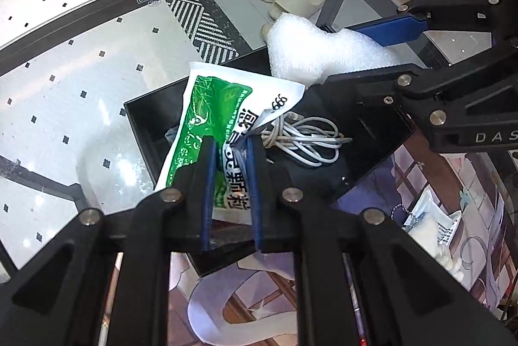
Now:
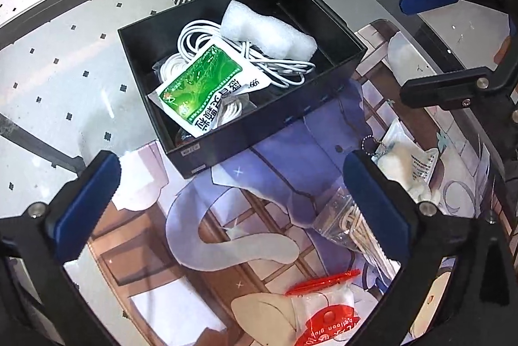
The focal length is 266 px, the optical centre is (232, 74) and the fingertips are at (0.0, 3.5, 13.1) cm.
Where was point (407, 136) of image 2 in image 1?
[434, 203]
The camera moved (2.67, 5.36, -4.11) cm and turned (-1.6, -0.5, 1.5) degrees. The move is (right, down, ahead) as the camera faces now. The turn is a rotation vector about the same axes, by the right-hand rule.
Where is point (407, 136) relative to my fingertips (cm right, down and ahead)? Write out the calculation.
Same point in image 1: (434, 203)
Lens distortion: too large to triangulate
Estimated depth ≈ 21.9 cm
Right of the camera ≈ 17.4 cm
Down from the camera ≈ 6.2 cm
From the fingertips = (right, down, depth) − fingertips = (17.4, 6.2, 21.9) − (0.0, 3.5, 13.1) = (17.4, 2.7, 8.8) cm
Between the fingers? no
